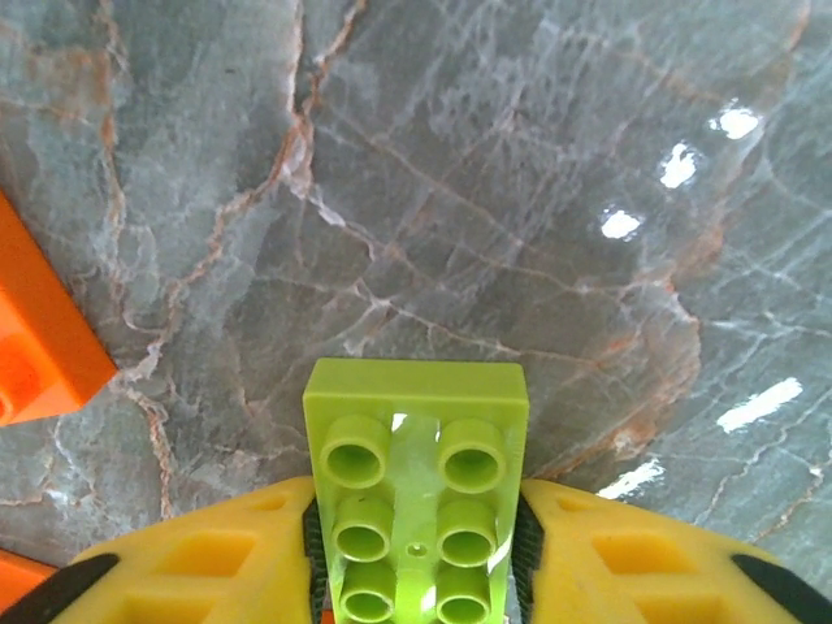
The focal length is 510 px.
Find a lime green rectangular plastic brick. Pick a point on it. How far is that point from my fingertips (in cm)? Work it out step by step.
Where the fingertips would meet: pixel (423, 498), depth: about 9.3 cm
Lime green rectangular plastic brick: pixel (417, 442), depth: about 7.2 cm
Ahead = object depth - fingertip depth = 7.2 - 9.3 = -2.1 cm
Right of the fingertips: about -0.1 cm
Down from the fingertips: about -1.6 cm
Distance = sqrt(ahead^2 + right^2 + down^2) = sqrt((-2.1)^2 + (-0.1)^2 + (-1.6)^2) = 2.6 cm
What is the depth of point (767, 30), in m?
0.055
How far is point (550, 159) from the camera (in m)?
0.062
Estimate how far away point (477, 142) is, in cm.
6.2
